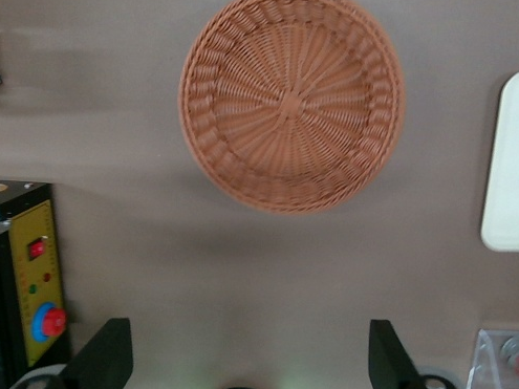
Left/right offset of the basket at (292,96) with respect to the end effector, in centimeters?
For the fingers to line up with the basket at (292,96), the hand should shift 2.6 centimeters right.

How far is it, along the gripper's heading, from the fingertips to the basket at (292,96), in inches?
The approach depth from the fingertips to the basket at (292,96) is about 16.7 inches.

